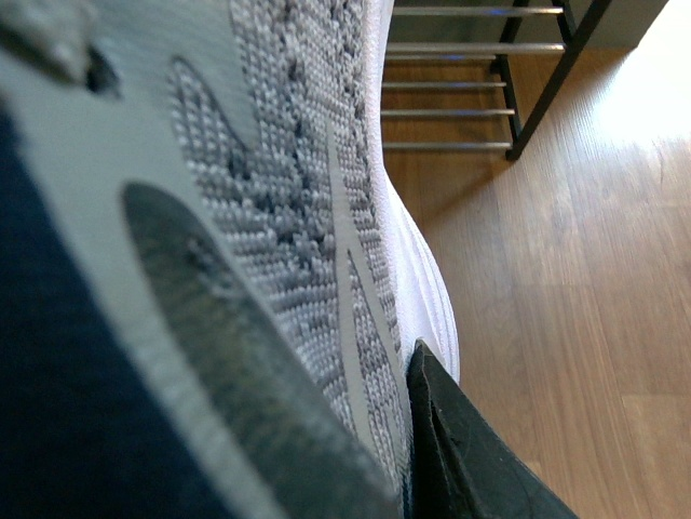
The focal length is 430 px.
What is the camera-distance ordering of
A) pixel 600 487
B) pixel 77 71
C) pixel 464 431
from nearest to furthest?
pixel 77 71 → pixel 464 431 → pixel 600 487

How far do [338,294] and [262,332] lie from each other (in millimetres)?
17

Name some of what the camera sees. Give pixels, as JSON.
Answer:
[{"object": "rack", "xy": [518, 97]}]

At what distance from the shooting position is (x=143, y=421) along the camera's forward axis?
0.144 ft

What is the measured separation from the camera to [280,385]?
0.06 meters

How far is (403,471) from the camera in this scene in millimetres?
72

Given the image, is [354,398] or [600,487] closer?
[354,398]

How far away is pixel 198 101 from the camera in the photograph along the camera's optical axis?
5.4 cm

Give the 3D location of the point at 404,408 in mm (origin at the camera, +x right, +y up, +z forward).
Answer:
(11, -25, 77)

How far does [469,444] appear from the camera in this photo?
66 millimetres

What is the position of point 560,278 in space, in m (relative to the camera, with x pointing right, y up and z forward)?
(0.305, -0.018, 0.606)

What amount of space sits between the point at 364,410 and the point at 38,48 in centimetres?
6.2

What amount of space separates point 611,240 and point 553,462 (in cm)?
32.0

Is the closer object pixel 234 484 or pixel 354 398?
pixel 234 484

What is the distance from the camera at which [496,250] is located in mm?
602

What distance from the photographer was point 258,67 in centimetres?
6.3

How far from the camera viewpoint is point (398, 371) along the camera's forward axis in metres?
0.08

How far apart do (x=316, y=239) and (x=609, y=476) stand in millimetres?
670
